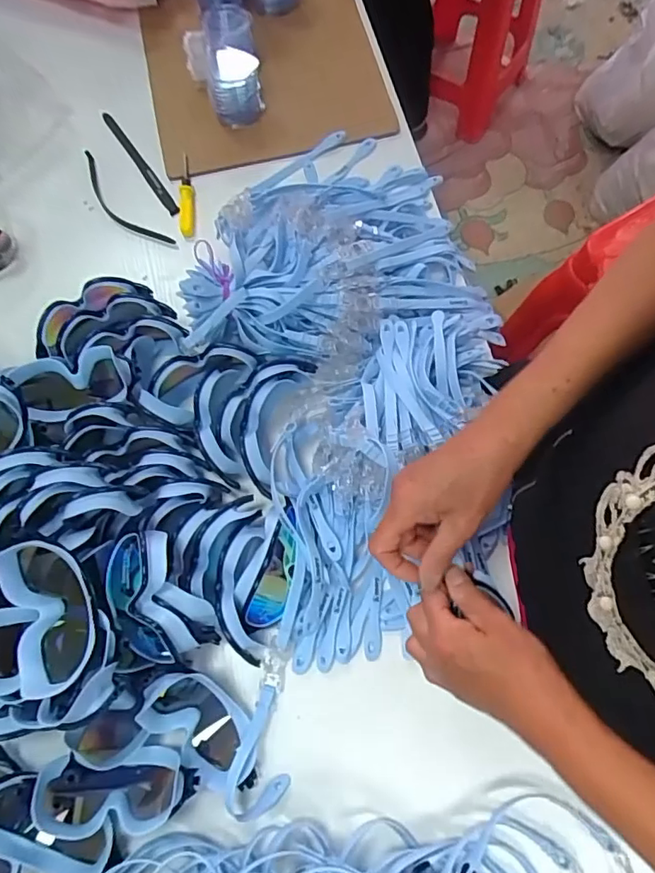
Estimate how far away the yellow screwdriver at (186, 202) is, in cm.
74.2
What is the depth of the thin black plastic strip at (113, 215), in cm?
74.4
